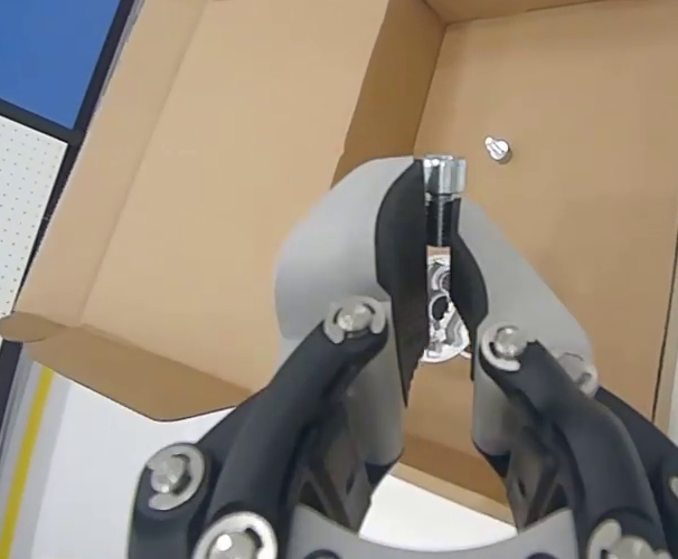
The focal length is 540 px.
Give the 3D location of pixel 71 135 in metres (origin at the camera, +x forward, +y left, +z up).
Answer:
(1.903, 0.924, 0.497)

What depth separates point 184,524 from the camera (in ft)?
0.253

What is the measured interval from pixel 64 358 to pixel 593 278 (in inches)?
13.52

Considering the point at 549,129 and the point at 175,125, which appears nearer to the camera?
the point at 549,129

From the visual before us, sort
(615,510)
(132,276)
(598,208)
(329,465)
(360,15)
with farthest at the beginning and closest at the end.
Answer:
(132,276) → (360,15) → (598,208) → (329,465) → (615,510)

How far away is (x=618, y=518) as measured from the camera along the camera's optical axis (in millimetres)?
65

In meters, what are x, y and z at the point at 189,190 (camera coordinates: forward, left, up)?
(0.415, 0.112, 0.068)

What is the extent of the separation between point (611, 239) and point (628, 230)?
1.0 cm

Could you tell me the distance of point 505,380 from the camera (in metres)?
0.084

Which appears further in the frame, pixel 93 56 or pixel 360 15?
pixel 93 56

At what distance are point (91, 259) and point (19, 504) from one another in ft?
5.202

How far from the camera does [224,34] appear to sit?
0.432m

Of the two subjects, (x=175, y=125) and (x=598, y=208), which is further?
(x=175, y=125)

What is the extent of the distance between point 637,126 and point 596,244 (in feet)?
0.245

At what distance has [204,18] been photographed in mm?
451

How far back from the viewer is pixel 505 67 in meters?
0.349

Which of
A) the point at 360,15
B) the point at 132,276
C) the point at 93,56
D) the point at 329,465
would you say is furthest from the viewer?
the point at 93,56

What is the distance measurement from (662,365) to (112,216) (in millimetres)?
409

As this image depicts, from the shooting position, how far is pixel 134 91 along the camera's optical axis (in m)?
0.460

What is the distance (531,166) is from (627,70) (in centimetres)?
8.2

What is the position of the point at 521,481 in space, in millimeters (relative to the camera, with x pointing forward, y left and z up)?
(90, -30, -33)

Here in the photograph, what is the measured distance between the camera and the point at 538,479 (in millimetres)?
83

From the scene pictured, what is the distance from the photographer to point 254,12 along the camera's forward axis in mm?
418
